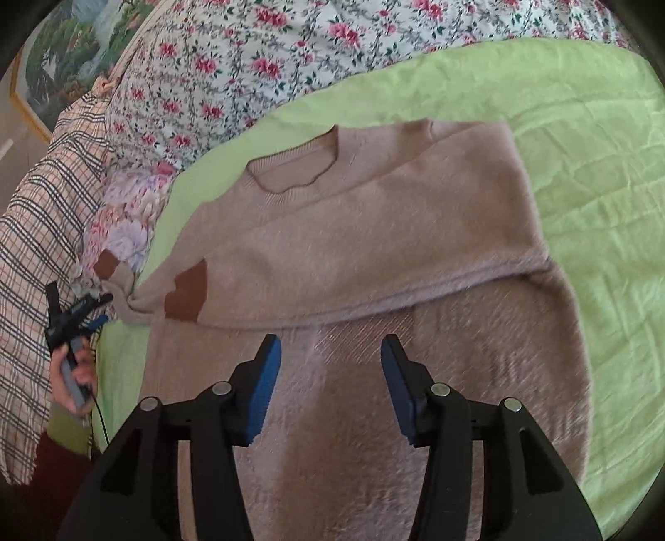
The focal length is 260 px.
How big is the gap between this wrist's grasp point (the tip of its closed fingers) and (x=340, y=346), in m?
0.051

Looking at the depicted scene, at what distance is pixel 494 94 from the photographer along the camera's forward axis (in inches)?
7.68

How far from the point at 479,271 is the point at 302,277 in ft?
0.455

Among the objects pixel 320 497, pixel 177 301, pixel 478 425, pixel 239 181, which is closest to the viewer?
pixel 478 425

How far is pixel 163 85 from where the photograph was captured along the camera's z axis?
32.1 centimetres

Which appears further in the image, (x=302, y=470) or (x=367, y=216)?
(x=367, y=216)

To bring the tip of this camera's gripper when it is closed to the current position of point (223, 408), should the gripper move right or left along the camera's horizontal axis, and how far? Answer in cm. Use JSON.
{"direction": "left", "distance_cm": 3.6}

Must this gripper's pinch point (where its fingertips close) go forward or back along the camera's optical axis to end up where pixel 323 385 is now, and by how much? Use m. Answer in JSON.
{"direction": "forward", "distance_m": 0.043}

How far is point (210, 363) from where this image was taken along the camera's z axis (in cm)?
21.5

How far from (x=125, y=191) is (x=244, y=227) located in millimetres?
502

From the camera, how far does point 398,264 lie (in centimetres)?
17.7

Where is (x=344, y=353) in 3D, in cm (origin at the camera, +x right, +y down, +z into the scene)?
(0.9, 5.2, 17.5)

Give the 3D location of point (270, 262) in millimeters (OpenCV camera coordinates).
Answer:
(-59, -15, 244)

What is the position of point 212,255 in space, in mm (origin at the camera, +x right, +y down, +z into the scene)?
(-148, -28, 297)

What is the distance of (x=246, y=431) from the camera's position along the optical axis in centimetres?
6.4

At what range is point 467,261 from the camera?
0.140m

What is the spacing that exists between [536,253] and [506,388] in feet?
0.253

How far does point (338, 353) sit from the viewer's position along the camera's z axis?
0.582 feet

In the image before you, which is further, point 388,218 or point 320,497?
point 388,218

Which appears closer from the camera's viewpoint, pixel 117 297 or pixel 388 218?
pixel 388 218

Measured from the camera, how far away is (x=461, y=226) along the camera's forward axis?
0.163 meters

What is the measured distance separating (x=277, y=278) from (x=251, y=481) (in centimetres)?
17.6

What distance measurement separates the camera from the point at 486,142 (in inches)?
6.73

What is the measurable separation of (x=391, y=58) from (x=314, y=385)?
439 millimetres

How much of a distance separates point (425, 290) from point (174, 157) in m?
0.641

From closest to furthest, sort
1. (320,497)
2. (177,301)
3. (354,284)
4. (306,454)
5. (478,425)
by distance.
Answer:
(478,425), (320,497), (306,454), (354,284), (177,301)

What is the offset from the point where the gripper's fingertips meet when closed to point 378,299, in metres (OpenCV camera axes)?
(0.030, -0.023, 0.039)
